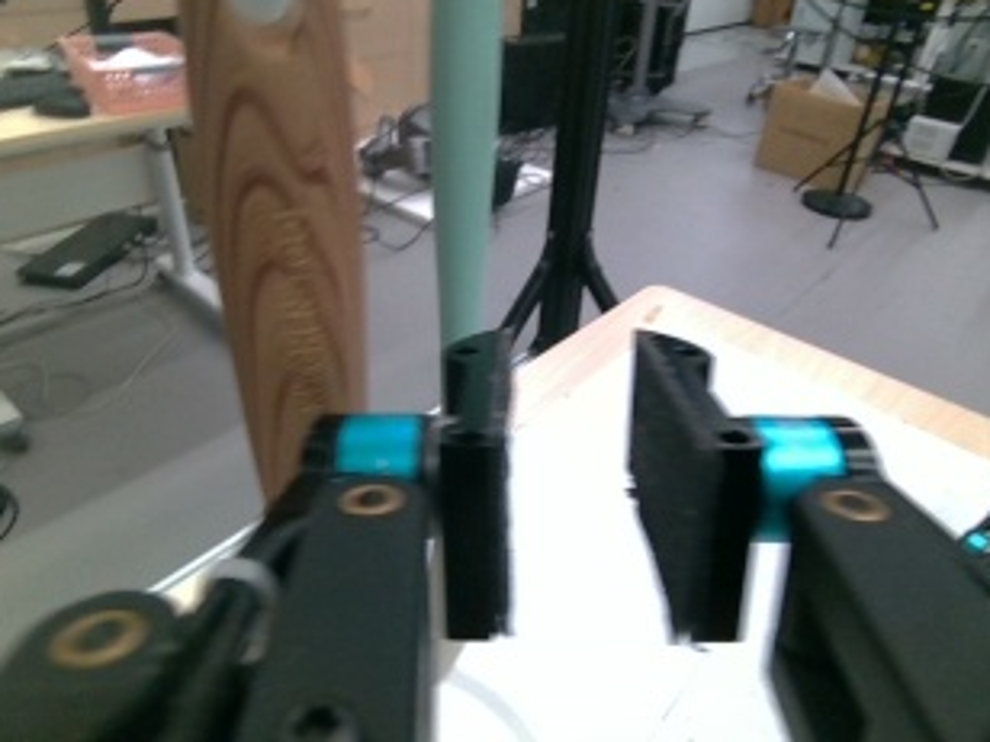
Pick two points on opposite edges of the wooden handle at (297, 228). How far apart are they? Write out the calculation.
Actual size ≈ 2.2 cm
Opposite edges: (214, 237), (358, 222)
Size in pixels = √((358 − 214)² + (237 − 222)²) = 145 px
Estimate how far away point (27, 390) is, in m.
1.593
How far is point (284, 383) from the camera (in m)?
0.119
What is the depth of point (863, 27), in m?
3.796
